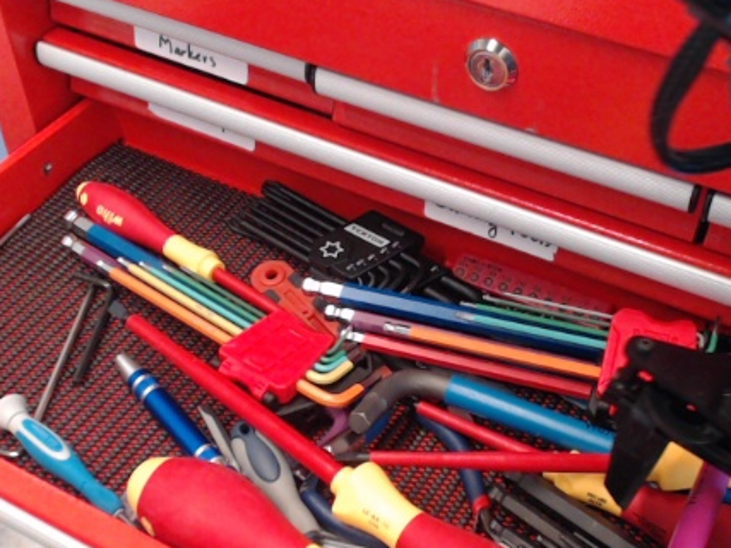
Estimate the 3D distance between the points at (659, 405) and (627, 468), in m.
0.029
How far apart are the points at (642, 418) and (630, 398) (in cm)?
1.1
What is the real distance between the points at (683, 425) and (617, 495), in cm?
4.2
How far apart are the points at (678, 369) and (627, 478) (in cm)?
4.8
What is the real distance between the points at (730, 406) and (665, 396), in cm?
2.6
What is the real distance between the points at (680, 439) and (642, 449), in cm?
1.4
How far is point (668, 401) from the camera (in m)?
0.356
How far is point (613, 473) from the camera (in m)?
0.379
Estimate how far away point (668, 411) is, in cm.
35.7
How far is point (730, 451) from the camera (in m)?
0.356
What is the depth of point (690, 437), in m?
0.360
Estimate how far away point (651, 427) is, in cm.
35.4
